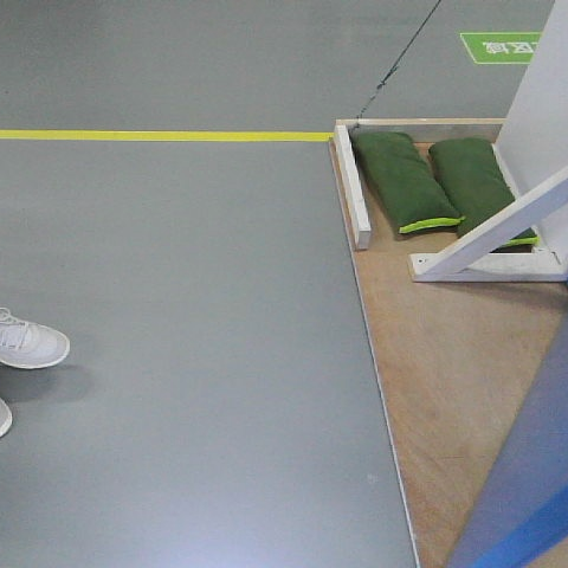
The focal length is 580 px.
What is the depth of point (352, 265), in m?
1.69
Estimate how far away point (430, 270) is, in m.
1.62
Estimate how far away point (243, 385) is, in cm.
146.8
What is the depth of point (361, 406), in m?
1.41
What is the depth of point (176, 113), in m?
2.20
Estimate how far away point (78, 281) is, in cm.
167.7
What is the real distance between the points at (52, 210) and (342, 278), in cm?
94.6
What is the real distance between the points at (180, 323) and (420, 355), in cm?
63.4
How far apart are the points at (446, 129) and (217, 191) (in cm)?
85.4
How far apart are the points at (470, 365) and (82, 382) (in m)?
0.99
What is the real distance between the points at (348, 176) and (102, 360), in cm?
95.0
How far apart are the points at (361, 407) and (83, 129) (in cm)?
139.3
